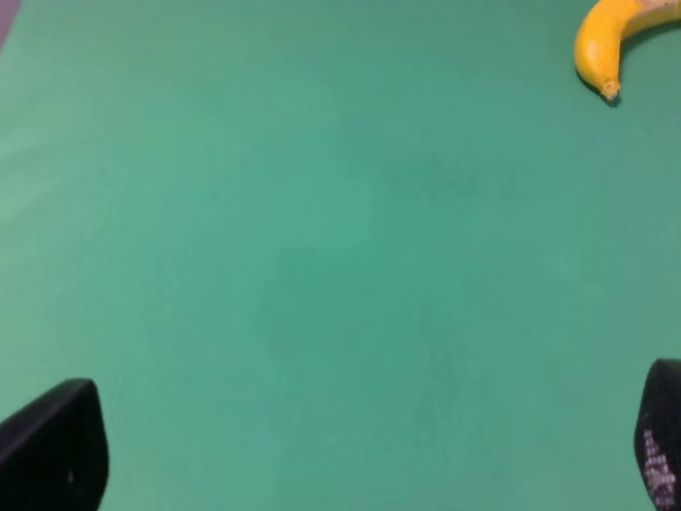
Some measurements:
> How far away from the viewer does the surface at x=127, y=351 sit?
37.3 centimeters.
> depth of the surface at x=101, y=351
37.3 centimeters.
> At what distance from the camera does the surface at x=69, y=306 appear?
38.7 centimeters.
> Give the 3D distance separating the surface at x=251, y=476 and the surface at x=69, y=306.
15.0 centimeters.
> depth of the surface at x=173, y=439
34.8 centimeters.
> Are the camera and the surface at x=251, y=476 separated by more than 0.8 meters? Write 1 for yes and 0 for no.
0
